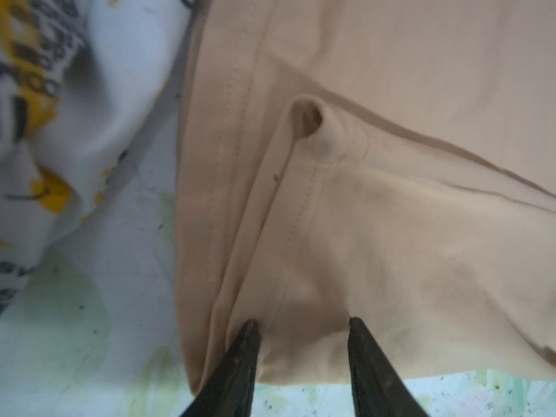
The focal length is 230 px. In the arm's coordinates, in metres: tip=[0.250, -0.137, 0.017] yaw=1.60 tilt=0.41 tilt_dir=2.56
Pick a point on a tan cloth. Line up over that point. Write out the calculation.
Tan cloth: pixel (393, 207)
Going straight down, the gripper lands at: (300, 328)
Offset right in the image: about 0.039 m
Offset up in the image: about 0.047 m
Image right, in the arm's axes = (cos(yaw), sin(yaw)) = (cos(1.60), sin(1.60)) = (-0.029, 1.000)
Image up, in the arm's axes = (-sin(yaw), cos(yaw)) = (-1.000, -0.029)
Move = offset right * image right + offset up * image up = 0.039 * (-0.029, 1.000) + 0.047 * (-1.000, -0.029) = (-0.048, 0.038) m
Goal = tip + move = (0.250, -0.137) + (-0.048, 0.038) = (0.202, -0.099) m
Distance to move = sqrt((-0.048)^2 + 0.038^2) = 0.061 m
Lined up to begin with (within 0.02 m)? 0.061 >= 0.02, so no
